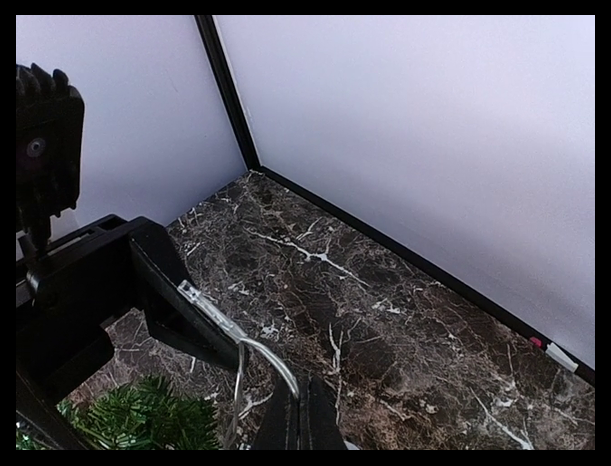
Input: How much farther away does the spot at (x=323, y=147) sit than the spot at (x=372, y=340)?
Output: 149 mm.
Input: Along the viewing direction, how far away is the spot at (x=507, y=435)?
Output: About 273 mm from the camera.
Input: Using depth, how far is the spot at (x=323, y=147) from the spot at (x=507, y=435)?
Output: Roughly 554 mm.
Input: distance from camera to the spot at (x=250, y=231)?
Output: Its depth is about 626 mm.
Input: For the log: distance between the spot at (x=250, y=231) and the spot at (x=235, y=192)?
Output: Looks like 156 mm.
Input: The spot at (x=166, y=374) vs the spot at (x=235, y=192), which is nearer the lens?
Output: The spot at (x=166, y=374) is closer to the camera.
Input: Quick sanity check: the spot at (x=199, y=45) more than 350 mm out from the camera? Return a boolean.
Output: true
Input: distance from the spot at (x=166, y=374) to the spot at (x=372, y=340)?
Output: Roughly 329 mm in a straight line.
